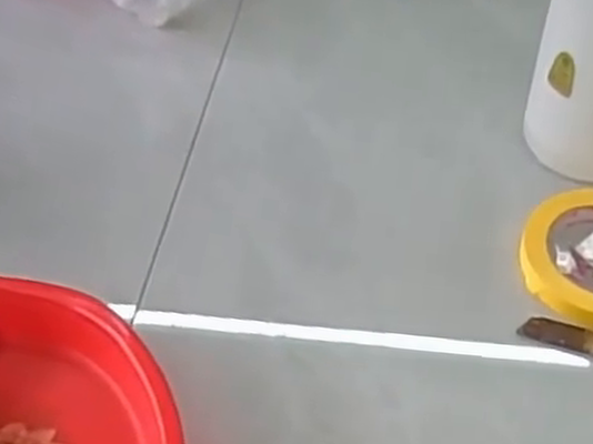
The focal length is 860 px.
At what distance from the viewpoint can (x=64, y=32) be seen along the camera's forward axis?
724mm

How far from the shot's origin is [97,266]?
563mm

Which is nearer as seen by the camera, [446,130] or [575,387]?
[575,387]

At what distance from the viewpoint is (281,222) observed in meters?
0.583

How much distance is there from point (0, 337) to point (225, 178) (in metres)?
0.182

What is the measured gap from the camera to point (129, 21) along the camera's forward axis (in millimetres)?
721

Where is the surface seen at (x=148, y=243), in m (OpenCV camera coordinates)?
(-0.094, 0.015, 0.574)

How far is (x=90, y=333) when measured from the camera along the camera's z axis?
1.595ft

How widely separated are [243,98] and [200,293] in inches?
7.34

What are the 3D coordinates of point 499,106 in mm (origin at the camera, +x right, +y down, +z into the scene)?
(155, -89, 651)

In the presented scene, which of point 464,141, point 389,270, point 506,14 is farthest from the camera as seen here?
point 506,14

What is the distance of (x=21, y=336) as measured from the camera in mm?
501

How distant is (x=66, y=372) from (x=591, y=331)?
305 millimetres

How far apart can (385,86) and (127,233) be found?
234 mm

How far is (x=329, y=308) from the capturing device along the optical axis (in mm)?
533

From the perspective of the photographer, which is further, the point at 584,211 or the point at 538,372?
the point at 584,211

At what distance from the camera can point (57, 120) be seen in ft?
2.170

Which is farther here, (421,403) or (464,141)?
(464,141)

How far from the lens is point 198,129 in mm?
642

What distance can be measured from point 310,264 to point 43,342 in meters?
0.164

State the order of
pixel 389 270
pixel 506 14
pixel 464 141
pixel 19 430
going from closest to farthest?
pixel 19 430 → pixel 389 270 → pixel 464 141 → pixel 506 14

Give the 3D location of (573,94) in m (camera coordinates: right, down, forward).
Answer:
(0.183, -0.084, 0.554)

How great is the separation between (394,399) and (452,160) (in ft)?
0.677
